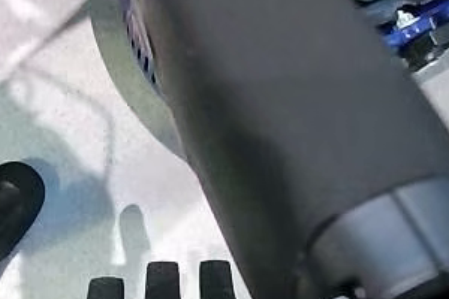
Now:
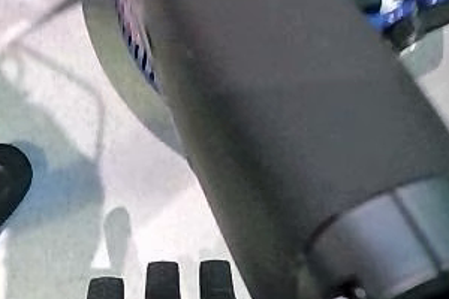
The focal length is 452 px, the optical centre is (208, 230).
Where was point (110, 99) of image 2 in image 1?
[121, 113]
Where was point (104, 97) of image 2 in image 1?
[115, 112]
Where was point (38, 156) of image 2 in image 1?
[50, 173]
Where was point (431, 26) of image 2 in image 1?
out of view
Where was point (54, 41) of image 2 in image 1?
[64, 56]
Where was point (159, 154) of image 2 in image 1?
[172, 166]
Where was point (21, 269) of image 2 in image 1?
[38, 289]
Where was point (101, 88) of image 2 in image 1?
[112, 103]
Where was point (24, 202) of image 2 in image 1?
[38, 221]
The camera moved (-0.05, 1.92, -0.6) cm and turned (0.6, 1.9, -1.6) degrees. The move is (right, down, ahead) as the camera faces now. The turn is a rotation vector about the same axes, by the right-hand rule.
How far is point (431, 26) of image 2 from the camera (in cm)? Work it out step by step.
In image 1: out of view, so can't triangulate
Depth by eye ≈ 26.7 cm
